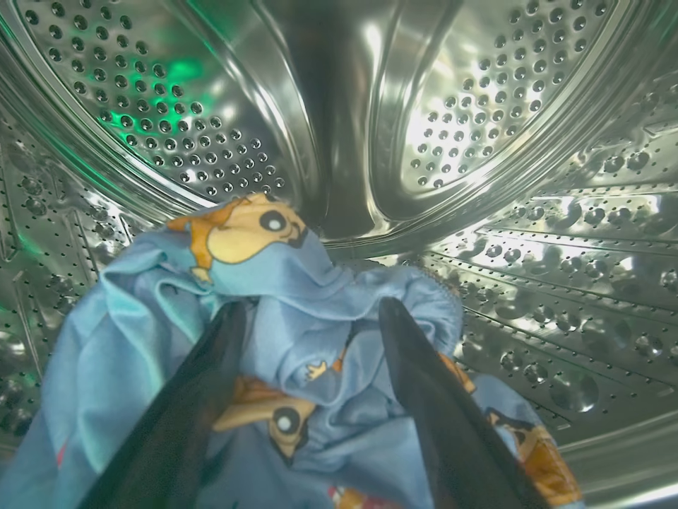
<question>How far does the camera sit from the spot at pixel [18, 264]? I need it in millimetres. Roughly is fine.</question>
<answer>202 mm</answer>
<question>Please verify whether the lens is less than 700 mm from the spot at pixel [583, 114]. Answer yes or no.</question>
<answer>yes</answer>
<question>So how far away from us is the spot at pixel [528, 173] in this picture? I need it in millimetres. Roughly is fine.</question>
<answer>326 mm</answer>
